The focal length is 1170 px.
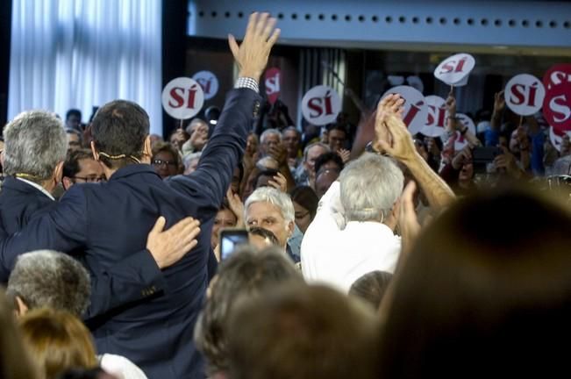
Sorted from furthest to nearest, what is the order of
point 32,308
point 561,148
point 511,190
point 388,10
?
point 388,10, point 561,148, point 32,308, point 511,190

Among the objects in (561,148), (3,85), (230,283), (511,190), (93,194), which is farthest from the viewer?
(3,85)

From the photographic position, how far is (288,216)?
16.3 ft

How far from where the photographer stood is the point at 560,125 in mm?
10852

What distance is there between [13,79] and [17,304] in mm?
11809

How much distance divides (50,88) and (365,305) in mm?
13475

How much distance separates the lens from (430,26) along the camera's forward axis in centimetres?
1677

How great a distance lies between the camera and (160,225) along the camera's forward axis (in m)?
3.37

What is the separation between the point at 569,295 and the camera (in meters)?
1.19

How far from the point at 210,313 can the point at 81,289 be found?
0.86 m

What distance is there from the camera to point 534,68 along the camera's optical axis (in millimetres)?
22844

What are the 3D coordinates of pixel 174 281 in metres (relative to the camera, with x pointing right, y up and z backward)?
(-0.33, -0.27, -3.50)

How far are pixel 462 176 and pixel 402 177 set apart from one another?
17.5ft

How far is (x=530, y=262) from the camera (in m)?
1.17

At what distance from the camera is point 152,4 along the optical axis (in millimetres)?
16297

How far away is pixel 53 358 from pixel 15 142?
151cm

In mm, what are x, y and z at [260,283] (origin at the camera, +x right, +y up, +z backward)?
(-44, -168, -2086)

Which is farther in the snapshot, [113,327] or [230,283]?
[113,327]

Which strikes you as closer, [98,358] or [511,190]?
[511,190]

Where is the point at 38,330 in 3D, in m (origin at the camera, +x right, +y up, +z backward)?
(-0.46, -0.26, -2.21)

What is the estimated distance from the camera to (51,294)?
110 inches

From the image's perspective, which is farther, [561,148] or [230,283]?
[561,148]

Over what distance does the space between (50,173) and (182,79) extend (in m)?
8.28
